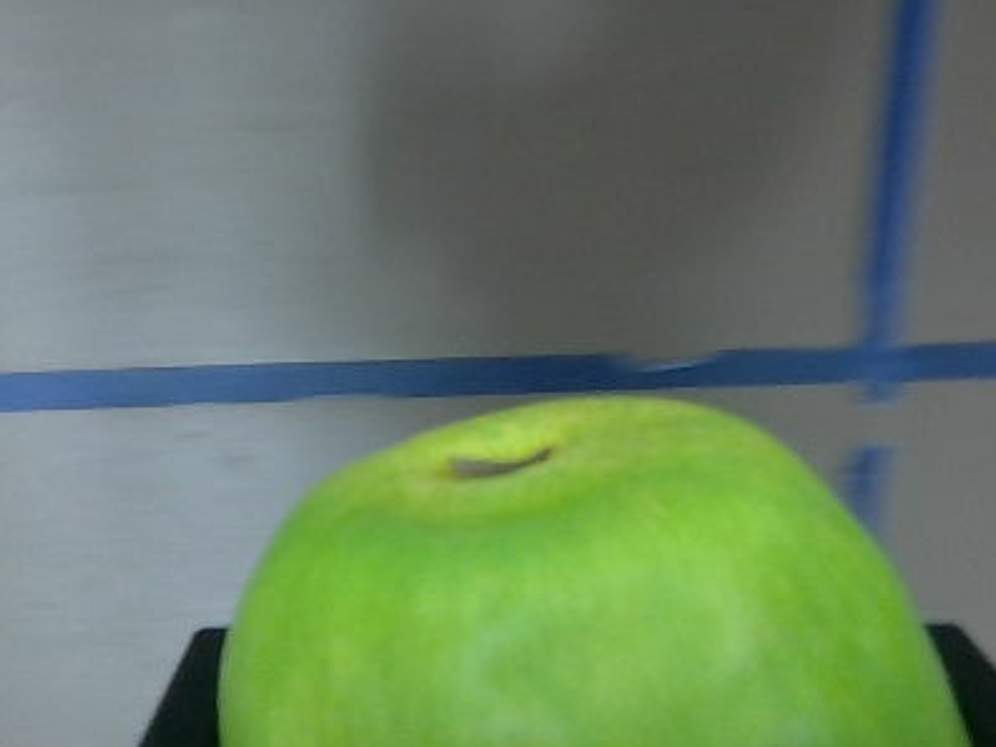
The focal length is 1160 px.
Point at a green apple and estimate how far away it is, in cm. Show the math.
Position in the image: (562, 619)
Edge pixels: (235, 618), (919, 618)
Apparent size = 919 − 235 = 684 px
Actual size ≈ 10.1 cm
Depth = focal length × actual size / apparent size = 1160 × 10.1 / 684 = 17.1 cm
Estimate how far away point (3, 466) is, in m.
0.291
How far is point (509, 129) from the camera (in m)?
0.278
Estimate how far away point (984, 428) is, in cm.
30.7
